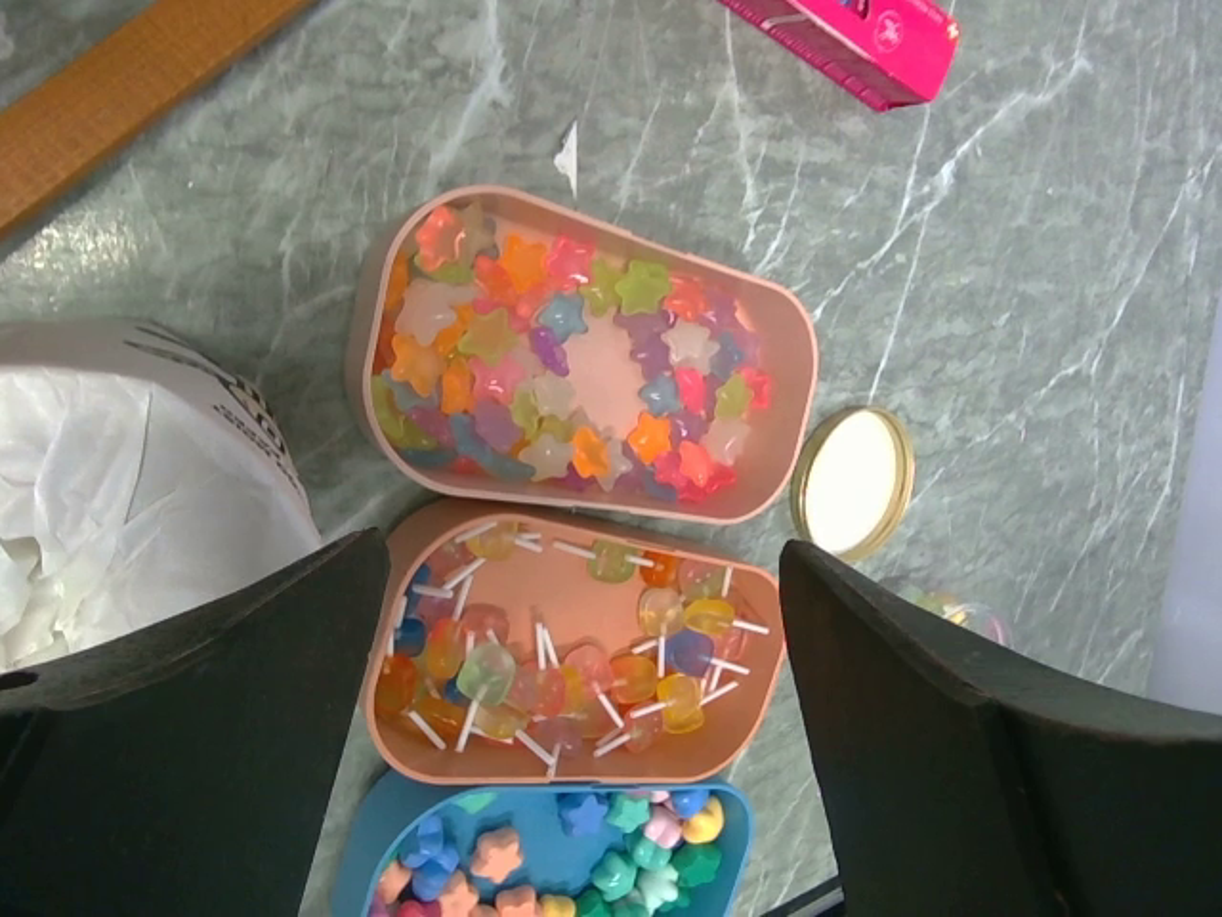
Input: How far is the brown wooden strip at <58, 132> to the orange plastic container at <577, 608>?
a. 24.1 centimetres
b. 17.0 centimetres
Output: a
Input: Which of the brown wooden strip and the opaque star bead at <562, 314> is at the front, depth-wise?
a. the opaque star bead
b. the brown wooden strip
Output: b
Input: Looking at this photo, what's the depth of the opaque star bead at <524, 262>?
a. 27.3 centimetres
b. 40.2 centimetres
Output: a
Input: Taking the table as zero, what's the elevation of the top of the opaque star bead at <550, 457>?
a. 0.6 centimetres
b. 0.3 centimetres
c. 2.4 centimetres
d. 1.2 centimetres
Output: c
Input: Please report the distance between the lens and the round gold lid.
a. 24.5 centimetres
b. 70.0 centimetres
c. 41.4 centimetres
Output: c
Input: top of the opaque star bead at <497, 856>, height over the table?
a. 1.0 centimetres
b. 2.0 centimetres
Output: b
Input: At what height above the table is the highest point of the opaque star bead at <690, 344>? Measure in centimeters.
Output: 2.0 centimetres
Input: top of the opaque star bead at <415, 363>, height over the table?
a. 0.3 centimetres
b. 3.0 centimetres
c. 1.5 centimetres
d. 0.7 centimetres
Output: b
